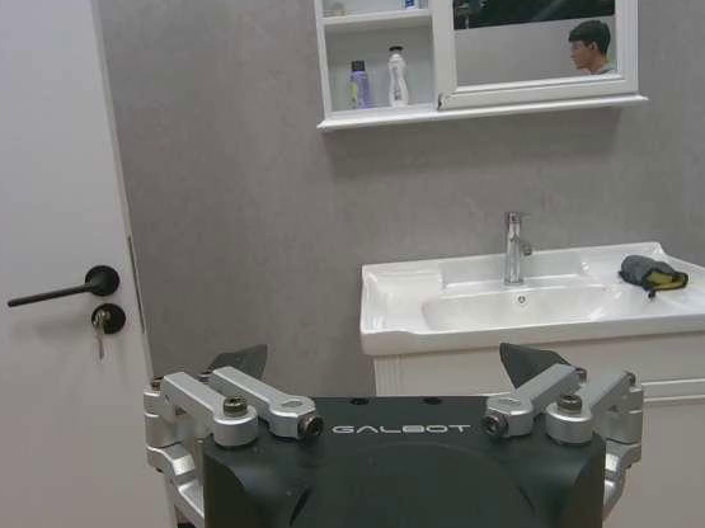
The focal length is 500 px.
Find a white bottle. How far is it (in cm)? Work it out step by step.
Position in the image: (398, 89)
Edge pixels: (398, 46), (398, 105)
Apparent size = 105 - 46 = 59 px
Actual size ≈ 14.8 cm
Depth = focal length * actual size / apparent size = 500 * 14.8 / 59 = 125.4 cm
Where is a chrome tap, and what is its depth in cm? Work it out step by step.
Position in the image: (518, 248)
Edge pixels: (516, 285), (519, 213)
Apparent size = sqrt((519 - 516)^2 + (285 - 213)^2) = 72 px
Actual size ≈ 19.1 cm
Depth = focal length * actual size / apparent size = 500 * 19.1 / 72 = 132.6 cm
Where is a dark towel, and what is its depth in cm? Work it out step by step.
Position in the image: (640, 270)
Edge pixels: (624, 261), (674, 288)
Apparent size = sqrt((674 - 624)^2 + (288 - 261)^2) = 57 px
Actual size ≈ 13.1 cm
Depth = focal length * actual size / apparent size = 500 * 13.1 / 57 = 114.9 cm
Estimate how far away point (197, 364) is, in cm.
144.2
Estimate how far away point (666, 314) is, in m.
0.901
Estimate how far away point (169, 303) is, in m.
1.410
